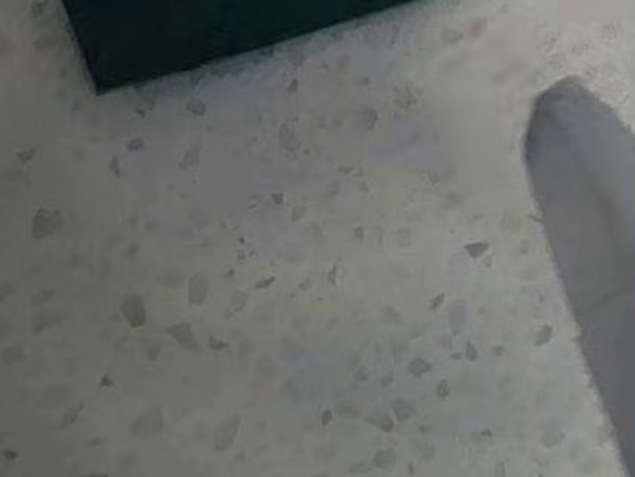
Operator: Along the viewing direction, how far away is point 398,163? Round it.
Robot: Roughly 6 inches.
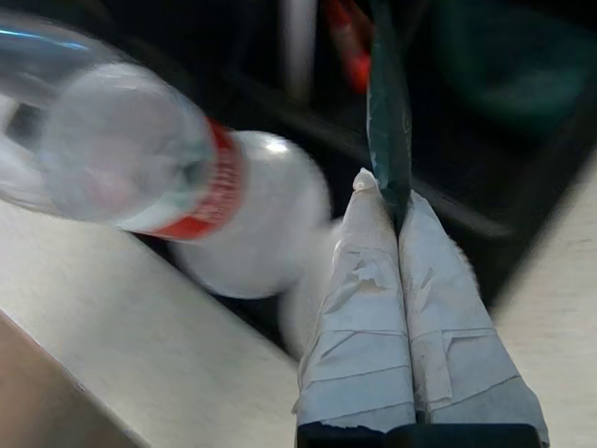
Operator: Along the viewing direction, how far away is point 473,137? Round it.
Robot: Roughly 10 inches.
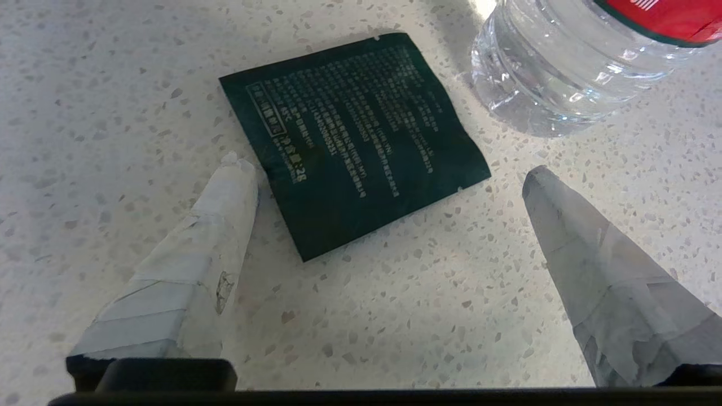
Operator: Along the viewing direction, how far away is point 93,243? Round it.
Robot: Roughly 4 inches.
